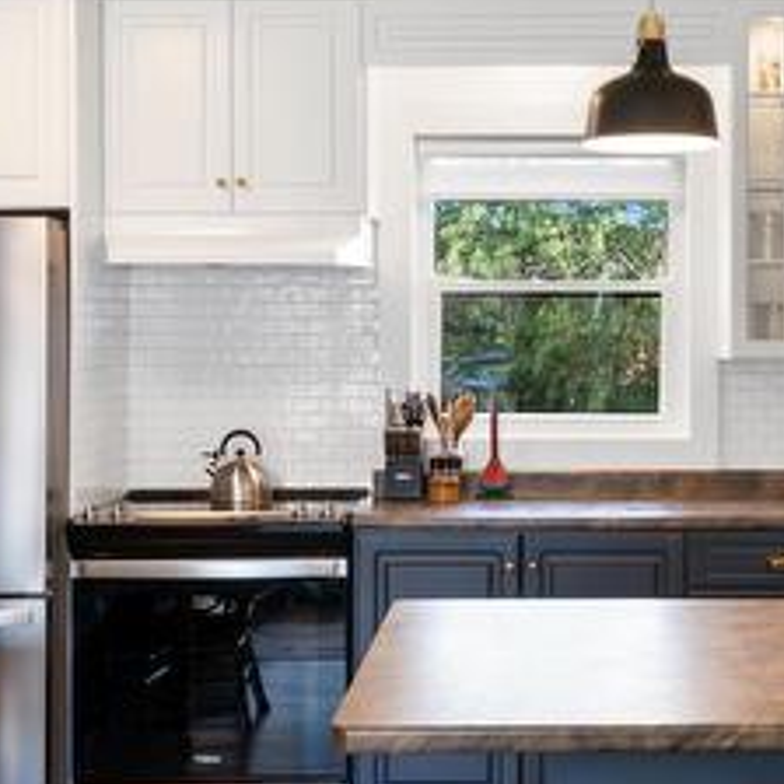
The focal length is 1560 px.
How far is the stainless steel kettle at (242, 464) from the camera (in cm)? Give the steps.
Opposite edges: (238, 427), (238, 512)
Actual size ≈ 25.8 cm
Apparent size = 512 - 427 = 85 px
Distance = focal length × actual size / apparent size = 1560 × 25.8 / 85 = 473.5 cm
